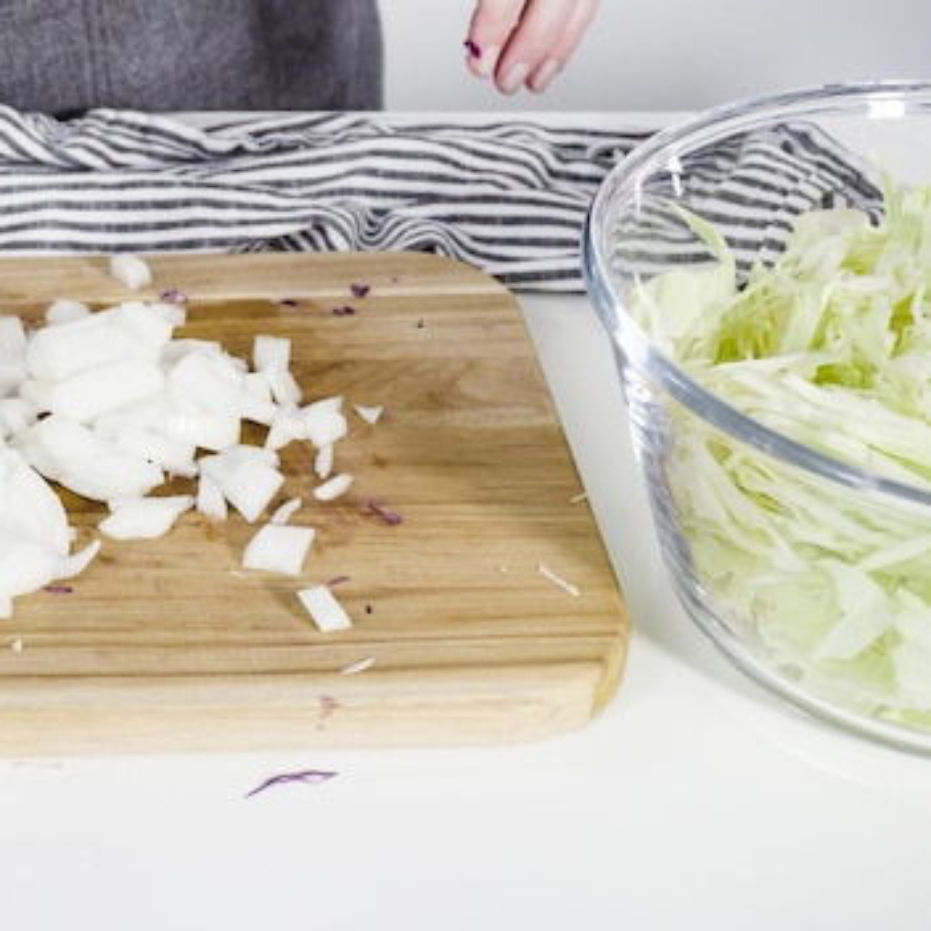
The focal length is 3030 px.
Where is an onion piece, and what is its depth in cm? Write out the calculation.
Pixel: (144, 517)
Opposite edges: (99, 527), (194, 503)
Size in the image = sqrt((194 - 99)**2 + (527 - 503)**2) = 98 px
Actual size ~ 4.2 cm
Distance = focal length * actual size / size in the image = 3030 * 4.2 / 98 = 129.9 cm
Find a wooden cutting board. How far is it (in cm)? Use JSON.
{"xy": [181, 596], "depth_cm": 126.1}
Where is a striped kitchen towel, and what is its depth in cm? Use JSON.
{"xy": [122, 178], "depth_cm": 150.1}
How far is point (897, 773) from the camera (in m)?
1.22
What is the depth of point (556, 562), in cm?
128.0
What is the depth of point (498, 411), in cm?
136.9
